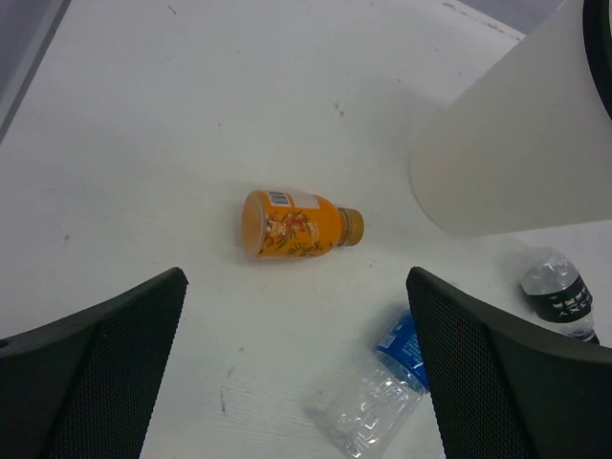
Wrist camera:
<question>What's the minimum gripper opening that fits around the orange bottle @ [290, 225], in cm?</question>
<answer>5.8 cm</answer>
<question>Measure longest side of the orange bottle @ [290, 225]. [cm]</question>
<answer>12.2 cm</answer>
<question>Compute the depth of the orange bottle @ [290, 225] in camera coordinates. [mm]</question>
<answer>323 mm</answer>
